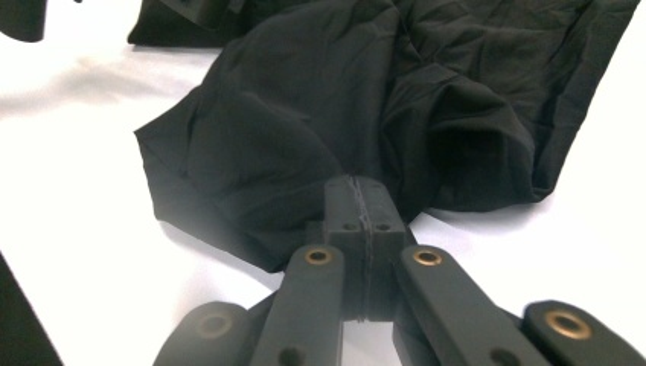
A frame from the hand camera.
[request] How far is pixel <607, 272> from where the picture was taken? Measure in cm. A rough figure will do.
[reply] about 12 centimetres
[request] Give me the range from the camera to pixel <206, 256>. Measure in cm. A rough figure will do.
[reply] about 15 centimetres
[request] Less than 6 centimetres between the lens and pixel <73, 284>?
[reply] no
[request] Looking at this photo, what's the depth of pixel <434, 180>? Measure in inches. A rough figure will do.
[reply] about 5 inches
